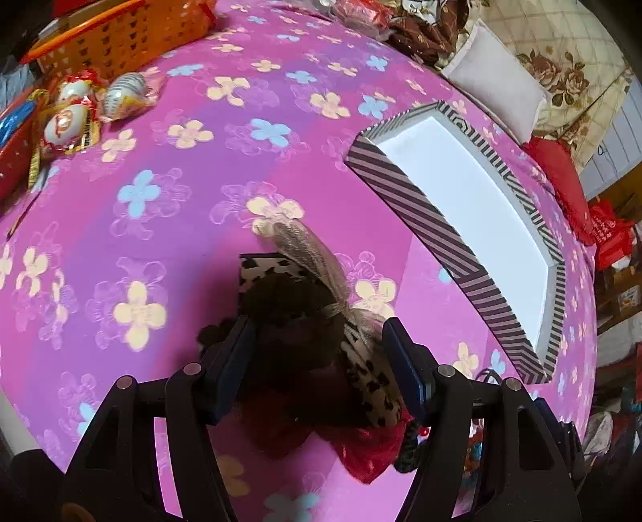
Which is nearer to the camera, would you say: the leopard-print hair bow at (x=361, y=361) or the surface at (x=387, y=84)? Answer: the leopard-print hair bow at (x=361, y=361)
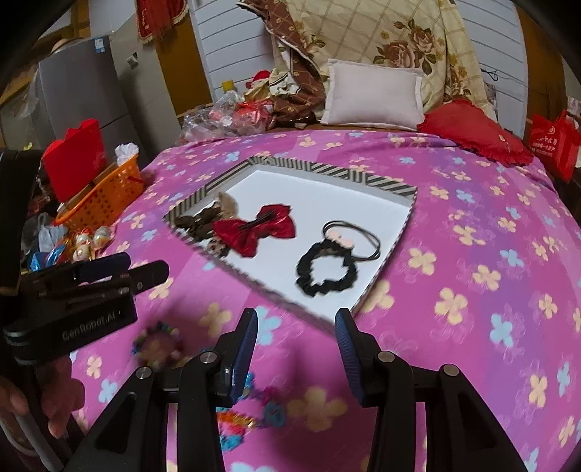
Which is nearer to the camera, would you say: the black scrunchie at (x=325, y=269) or the surface at (x=344, y=327)? Answer: the surface at (x=344, y=327)
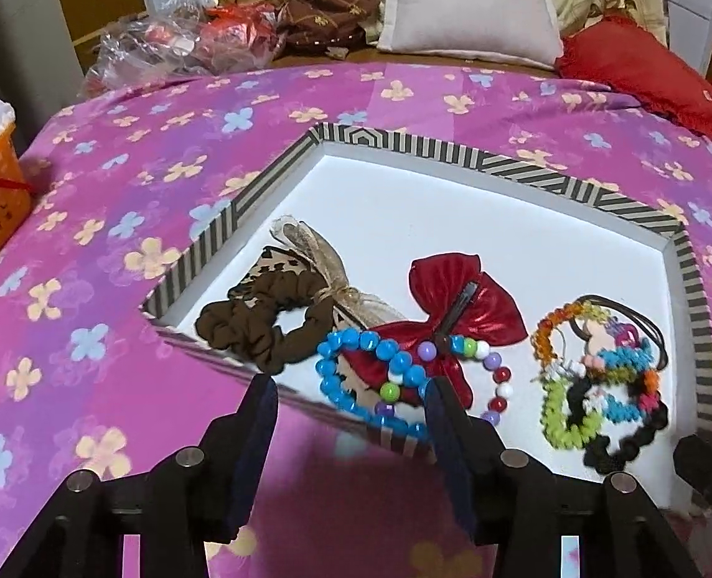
Which is nearer to the camera, would you say: the surface at (x=498, y=489) or the striped tray at (x=510, y=165)? Answer: the surface at (x=498, y=489)
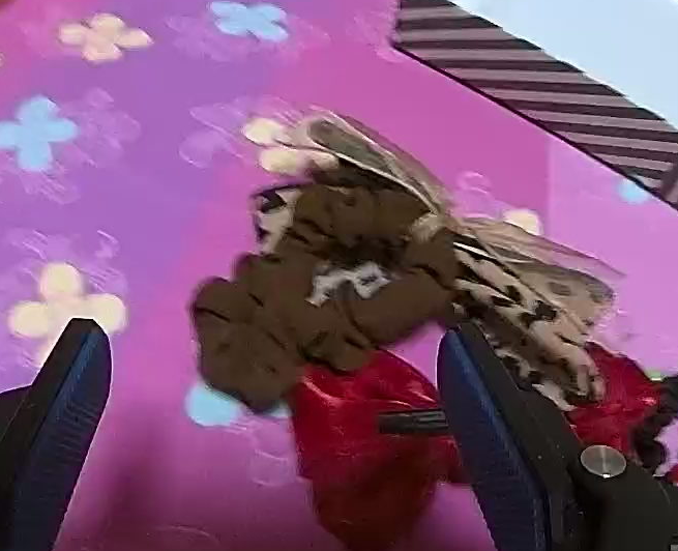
Which is nearer to the camera, would you say: the red bow at (x=363, y=459) or the surface at (x=38, y=209)? Answer: the red bow at (x=363, y=459)
